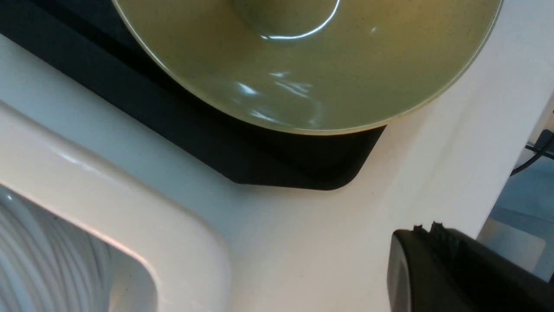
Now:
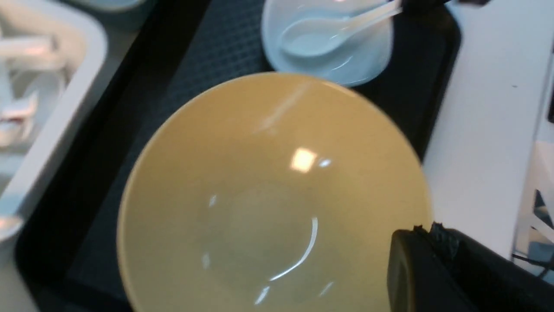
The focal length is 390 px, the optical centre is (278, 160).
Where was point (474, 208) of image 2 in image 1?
[524, 41]
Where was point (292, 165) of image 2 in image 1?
out of view
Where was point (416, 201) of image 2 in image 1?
out of view
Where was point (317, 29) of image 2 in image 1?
out of view
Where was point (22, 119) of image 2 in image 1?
out of view
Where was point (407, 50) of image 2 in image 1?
out of view
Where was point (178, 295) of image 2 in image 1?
[155, 11]
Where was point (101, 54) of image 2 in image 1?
out of view
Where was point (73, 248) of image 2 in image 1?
out of view
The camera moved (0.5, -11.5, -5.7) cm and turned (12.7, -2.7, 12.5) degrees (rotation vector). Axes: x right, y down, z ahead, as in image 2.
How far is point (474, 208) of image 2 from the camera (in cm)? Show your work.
Match in image 1: (524, 41)
Lens distortion: small
Corrected for the turn = (524, 41) rotated by (-12.7, 2.7, -12.5) degrees = (514, 78)
Shift in y = 78 − 208 = -130 px
Pixels from centre = 78 − 160 = -82 px
Depth = (focal length × move down − pixels from centre × move ahead) / shift = (390 × (-11.5) − (-82) × (-5.7)) / (-130) = (-4485 − 467.4) / (-130) = -4952.4 / (-130) = 38.1 cm
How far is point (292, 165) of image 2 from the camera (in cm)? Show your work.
Match in image 1: out of view, so can't triangulate
Depth by eye ≈ 37.0 cm
